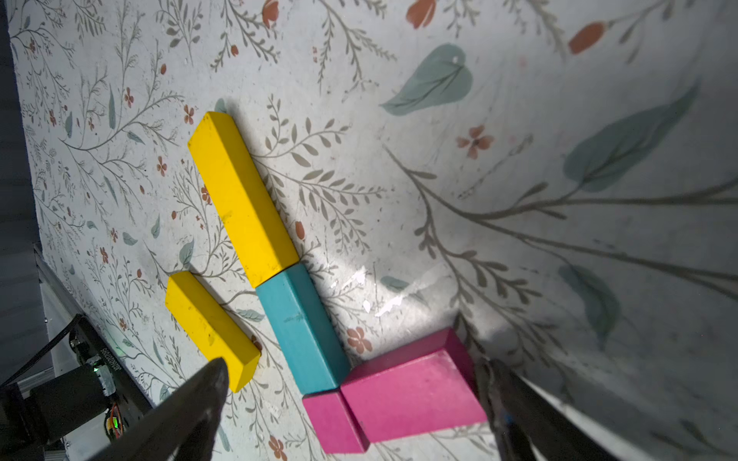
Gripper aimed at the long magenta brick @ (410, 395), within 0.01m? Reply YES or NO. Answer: NO
